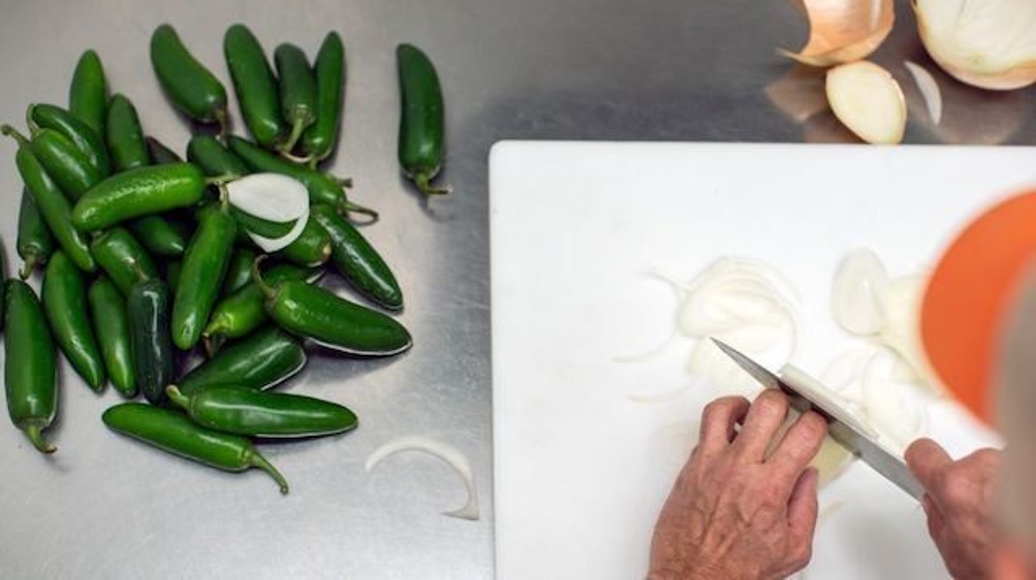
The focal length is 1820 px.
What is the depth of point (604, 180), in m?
0.975
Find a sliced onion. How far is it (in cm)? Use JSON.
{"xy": [437, 452], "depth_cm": 93.9}
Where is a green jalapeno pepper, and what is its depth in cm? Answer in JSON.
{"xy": [263, 412], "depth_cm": 90.0}
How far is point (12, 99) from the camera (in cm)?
101.9
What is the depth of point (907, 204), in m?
0.972
